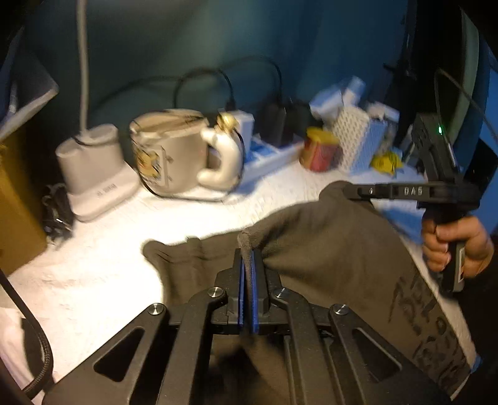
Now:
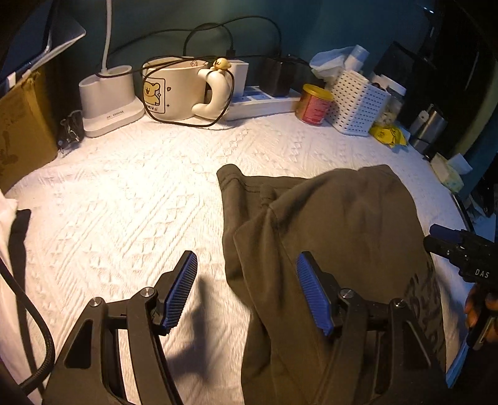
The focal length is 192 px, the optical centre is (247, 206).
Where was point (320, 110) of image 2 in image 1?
[327, 156]
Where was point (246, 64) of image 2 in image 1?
[252, 120]
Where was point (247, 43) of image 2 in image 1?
[247, 90]
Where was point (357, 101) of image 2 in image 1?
[359, 138]
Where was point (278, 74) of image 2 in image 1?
[282, 124]
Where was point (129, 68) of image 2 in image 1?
[113, 129]
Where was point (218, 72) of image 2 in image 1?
[226, 134]
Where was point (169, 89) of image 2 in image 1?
[170, 160]
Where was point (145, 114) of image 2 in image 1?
[142, 186]
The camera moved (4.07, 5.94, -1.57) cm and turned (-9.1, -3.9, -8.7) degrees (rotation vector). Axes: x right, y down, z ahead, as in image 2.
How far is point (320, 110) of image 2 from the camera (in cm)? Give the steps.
Match in image 1: (327, 156)
Lens distortion: too large to triangulate
Depth by eye ≈ 28.0 cm
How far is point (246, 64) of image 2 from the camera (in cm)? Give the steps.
Match in image 1: (252, 120)
Lens distortion: too large to triangulate
Depth by eye ≈ 22.1 cm
